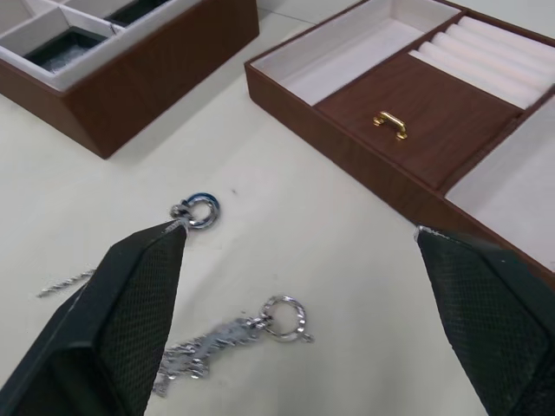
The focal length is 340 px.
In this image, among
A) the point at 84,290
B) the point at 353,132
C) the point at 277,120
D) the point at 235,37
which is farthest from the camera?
the point at 235,37

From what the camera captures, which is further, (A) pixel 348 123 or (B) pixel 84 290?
(A) pixel 348 123

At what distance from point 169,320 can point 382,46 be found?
0.840ft

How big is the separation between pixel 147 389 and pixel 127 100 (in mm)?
188

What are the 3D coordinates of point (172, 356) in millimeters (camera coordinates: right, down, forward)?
(-47, 67, 149)

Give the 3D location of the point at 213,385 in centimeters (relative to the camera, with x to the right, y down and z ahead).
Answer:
(-2.7, 7.6, 14.1)

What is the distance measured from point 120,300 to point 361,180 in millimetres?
156

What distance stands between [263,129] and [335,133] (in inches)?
2.36

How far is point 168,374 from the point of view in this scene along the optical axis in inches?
5.67

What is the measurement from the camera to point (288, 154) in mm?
214

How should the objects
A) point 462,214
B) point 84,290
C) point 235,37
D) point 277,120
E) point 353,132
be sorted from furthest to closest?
point 235,37 > point 277,120 > point 353,132 > point 462,214 > point 84,290

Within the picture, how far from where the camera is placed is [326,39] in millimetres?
244

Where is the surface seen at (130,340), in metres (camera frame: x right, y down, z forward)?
(-0.028, 0.026, 0.064)

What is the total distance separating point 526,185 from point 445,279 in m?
0.143

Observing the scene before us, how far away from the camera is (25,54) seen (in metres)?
0.277

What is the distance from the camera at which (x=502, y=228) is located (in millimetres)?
173

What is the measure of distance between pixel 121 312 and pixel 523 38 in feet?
0.890

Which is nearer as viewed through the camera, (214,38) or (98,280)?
(98,280)

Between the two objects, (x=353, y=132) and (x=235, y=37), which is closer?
(x=353, y=132)

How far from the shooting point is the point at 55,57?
267mm

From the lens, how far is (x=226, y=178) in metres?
0.206

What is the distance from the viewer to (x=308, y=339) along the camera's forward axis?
14.9cm

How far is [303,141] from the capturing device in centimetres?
22.0
